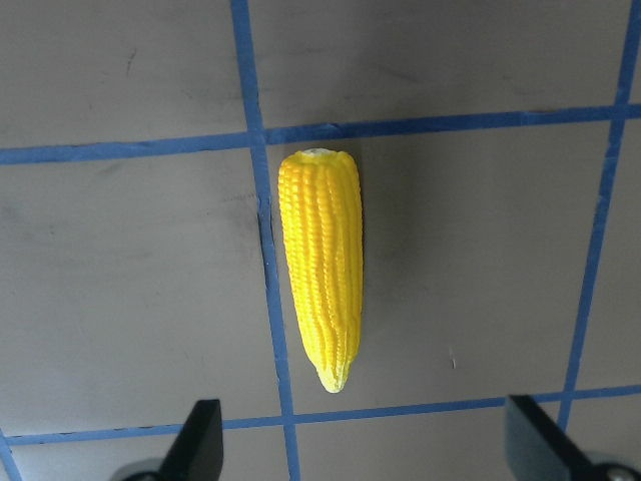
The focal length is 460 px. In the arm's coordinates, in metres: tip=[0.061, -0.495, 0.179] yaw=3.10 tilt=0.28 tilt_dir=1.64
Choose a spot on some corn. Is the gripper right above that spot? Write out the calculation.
Corn: pixel (323, 266)
Going straight down, the gripper lands at: (335, 255)
Error right in the image ≈ -0.008 m
Error up in the image ≈ -0.007 m
Image right, in the arm's axes = (cos(yaw), sin(yaw)) = (cos(3.10), sin(3.10)) = (-0.999, 0.042)
Image up, in the arm's axes = (-sin(yaw), cos(yaw)) = (-0.042, -0.999)
Move = error right * image right + error up * image up = -0.008 * (-0.999, 0.042) + (-0.007) * (-0.042, -0.999) = (0.008, 0.007) m
New position = tip + move = (0.061, -0.495) + (0.008, 0.007) = (0.069, -0.488) m
Distance to move = sqrt(0.008^2 + 0.007^2) = 0.011 m
Lined up (within 0.02 m)? 0.011 < 0.02, so yes
